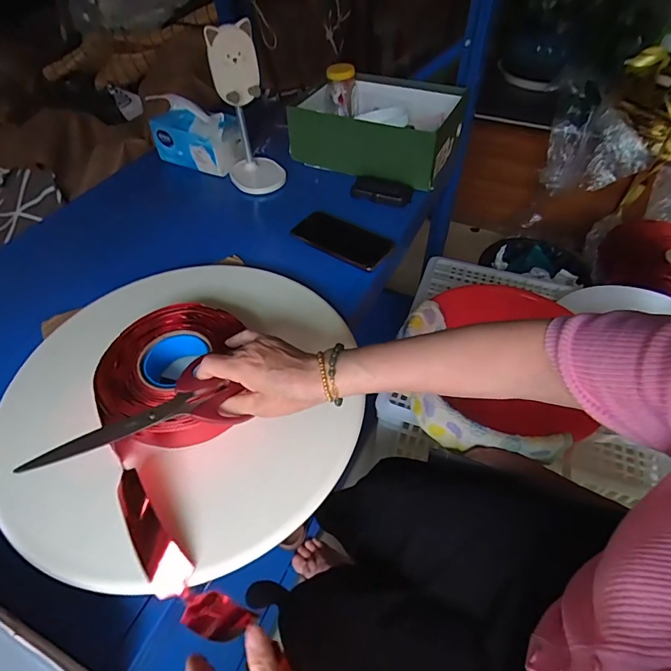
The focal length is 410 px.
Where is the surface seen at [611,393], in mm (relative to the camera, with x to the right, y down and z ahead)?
(194, 40, 291)

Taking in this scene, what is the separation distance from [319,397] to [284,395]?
0.032m

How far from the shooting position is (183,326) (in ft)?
1.606

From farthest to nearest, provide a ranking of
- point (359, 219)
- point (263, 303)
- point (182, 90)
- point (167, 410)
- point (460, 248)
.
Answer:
point (460, 248)
point (182, 90)
point (359, 219)
point (263, 303)
point (167, 410)

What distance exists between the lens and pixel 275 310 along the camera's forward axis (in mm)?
560

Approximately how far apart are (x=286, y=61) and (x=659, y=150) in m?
1.093

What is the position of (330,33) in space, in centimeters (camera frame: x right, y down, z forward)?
(-2.0, -113.5, 156.1)

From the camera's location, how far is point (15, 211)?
1138 millimetres

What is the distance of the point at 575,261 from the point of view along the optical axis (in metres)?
1.196

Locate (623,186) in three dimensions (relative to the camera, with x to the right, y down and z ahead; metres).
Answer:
(0.927, -0.481, 1.337)

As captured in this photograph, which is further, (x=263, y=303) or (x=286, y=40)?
(x=286, y=40)

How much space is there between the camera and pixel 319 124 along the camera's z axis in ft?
2.470

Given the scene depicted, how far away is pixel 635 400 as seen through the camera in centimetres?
27.9

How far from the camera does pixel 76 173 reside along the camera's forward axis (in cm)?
109.1

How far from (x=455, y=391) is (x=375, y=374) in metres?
0.073

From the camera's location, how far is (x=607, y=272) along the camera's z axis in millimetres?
1105

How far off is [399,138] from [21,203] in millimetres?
1058

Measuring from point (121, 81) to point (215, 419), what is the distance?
128.0cm

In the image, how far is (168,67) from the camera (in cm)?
99.3

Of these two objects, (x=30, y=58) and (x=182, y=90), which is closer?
(x=182, y=90)

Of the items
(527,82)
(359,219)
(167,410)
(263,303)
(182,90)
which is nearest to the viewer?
(167,410)

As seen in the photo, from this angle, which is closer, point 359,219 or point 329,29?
point 359,219

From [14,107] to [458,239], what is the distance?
160.1 centimetres
